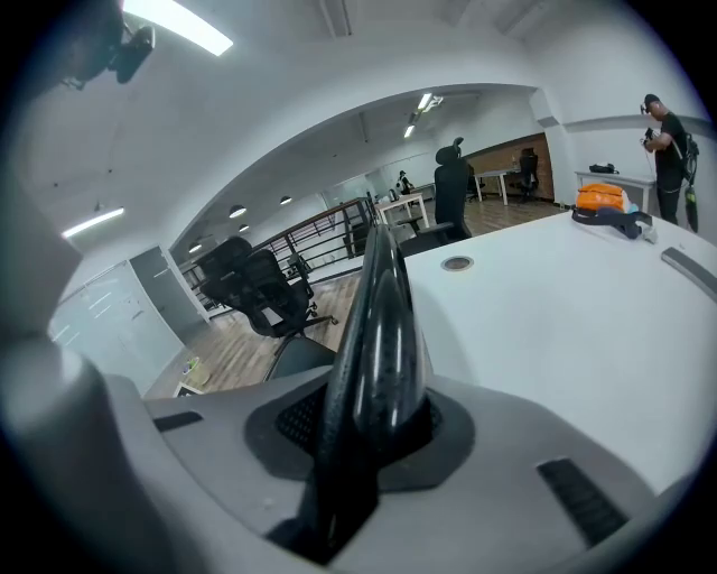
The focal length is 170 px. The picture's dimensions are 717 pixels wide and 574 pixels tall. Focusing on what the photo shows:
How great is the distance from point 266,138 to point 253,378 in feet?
10.238

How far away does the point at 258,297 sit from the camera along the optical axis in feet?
3.509

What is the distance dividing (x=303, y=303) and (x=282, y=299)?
0.160m

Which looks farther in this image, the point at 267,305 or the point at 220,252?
the point at 267,305

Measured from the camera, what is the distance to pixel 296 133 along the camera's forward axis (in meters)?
1.845

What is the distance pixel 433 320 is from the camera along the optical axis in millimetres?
251

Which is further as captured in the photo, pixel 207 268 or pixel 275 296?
pixel 275 296

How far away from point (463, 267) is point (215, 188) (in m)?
3.796

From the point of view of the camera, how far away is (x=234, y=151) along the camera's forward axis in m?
1.931

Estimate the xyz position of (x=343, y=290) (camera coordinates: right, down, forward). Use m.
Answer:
(-0.223, 0.092, 2.275)

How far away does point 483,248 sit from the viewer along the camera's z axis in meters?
0.359

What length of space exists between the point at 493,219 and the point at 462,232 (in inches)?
96.92

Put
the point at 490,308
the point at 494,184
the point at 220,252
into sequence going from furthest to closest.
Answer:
1. the point at 494,184
2. the point at 220,252
3. the point at 490,308

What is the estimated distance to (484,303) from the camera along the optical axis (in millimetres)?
232

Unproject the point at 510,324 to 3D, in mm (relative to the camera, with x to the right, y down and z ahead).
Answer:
(202, 54, 181)

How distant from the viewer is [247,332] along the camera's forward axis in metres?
2.251

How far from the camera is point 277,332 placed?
1215 mm

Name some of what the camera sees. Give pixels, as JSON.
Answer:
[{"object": "person", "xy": [670, 135]}]
